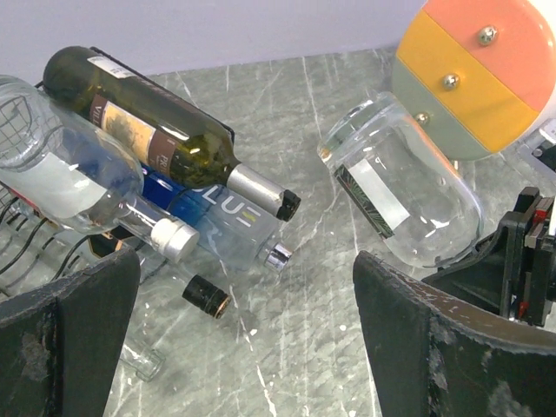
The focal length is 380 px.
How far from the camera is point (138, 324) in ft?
1.38

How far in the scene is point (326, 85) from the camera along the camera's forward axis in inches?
27.19

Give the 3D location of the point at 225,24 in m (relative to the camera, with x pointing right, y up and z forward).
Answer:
(-0.085, 0.297, 0.602)

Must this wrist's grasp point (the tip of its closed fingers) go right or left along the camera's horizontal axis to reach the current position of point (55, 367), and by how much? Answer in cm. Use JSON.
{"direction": "left", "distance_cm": 3.9}

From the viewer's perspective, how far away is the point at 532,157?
27.2 centimetres

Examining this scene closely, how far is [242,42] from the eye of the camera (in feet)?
2.10

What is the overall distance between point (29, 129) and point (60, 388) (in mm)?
329

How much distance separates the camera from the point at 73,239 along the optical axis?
1.349ft

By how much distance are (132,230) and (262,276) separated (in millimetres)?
204

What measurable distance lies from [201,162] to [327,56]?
484mm

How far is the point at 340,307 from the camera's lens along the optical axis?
482 mm

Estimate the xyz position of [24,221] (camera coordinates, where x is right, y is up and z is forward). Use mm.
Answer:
(-316, -16, 450)

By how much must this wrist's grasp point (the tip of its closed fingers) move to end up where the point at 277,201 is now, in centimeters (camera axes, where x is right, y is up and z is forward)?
(1.2, 2.4, 20.3)

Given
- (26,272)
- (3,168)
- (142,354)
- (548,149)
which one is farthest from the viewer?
(26,272)

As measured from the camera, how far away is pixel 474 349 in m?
0.07

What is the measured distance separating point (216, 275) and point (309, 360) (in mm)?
151

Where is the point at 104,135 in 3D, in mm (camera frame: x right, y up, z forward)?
(-159, 66, 335)

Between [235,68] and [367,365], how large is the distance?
52.1 centimetres

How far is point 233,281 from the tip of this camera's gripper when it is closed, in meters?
0.33

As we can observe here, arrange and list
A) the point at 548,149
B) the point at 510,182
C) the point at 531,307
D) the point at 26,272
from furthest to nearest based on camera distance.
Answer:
the point at 510,182, the point at 26,272, the point at 531,307, the point at 548,149

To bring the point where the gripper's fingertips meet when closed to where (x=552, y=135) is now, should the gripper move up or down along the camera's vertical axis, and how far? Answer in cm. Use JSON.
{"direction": "up", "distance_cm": 6.8}

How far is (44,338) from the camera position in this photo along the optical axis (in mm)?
80

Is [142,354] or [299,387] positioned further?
[299,387]

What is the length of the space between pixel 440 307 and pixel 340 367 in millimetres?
393

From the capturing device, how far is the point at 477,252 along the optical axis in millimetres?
319

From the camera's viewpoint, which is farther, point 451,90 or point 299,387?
point 451,90

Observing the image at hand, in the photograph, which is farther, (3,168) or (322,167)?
(322,167)
